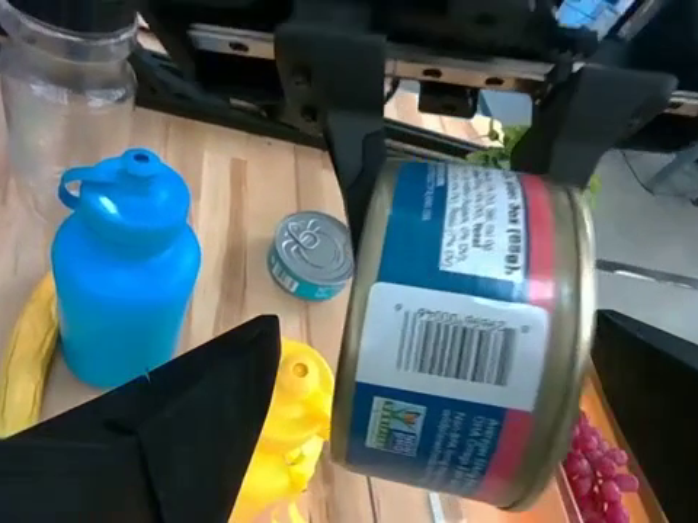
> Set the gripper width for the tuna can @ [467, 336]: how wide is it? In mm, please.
About 44 millimetres
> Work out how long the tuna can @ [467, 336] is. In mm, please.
About 70 millimetres
